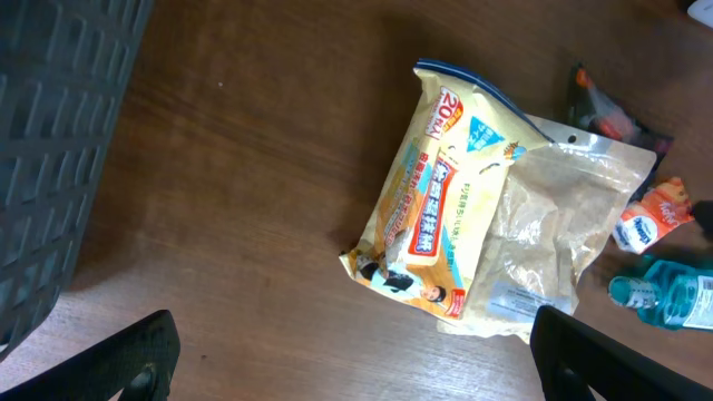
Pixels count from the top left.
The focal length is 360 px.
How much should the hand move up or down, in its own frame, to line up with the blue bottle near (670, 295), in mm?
down by 167 mm

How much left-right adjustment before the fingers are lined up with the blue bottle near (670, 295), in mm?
right by 308 mm

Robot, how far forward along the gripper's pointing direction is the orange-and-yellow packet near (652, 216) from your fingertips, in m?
0.235 m

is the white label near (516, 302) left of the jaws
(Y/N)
N

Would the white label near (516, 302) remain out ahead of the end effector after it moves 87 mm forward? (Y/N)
Y

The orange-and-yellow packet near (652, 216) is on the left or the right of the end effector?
right

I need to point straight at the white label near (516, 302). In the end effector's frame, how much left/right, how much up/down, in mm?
right by 154 mm; down by 170 mm

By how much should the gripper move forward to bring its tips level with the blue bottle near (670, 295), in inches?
8.1 in

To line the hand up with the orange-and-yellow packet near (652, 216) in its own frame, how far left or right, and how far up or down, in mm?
right by 285 mm; down by 94 mm

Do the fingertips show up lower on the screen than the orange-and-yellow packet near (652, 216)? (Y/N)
Y

